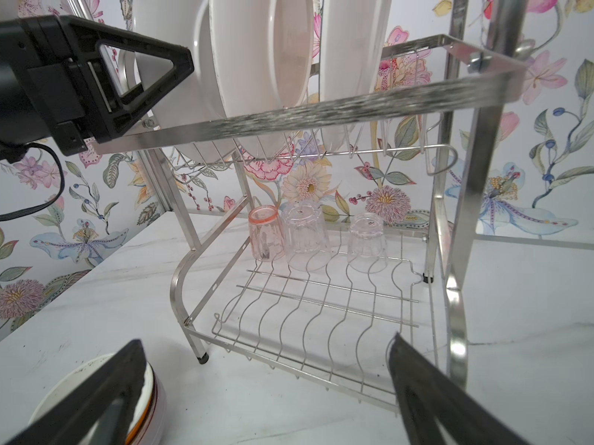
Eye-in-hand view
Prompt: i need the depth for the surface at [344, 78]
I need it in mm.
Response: Approx. 155 millimetres

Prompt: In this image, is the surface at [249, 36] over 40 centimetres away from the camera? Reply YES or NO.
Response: NO

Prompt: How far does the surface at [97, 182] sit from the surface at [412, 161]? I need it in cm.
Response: Approx. 82.7 centimetres

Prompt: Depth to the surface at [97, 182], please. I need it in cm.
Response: Approx. 65.7 centimetres

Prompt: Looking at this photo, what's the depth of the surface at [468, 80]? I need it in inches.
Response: Approx. 4.3 inches

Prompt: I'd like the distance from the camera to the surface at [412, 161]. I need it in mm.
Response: Approx. 542 millimetres

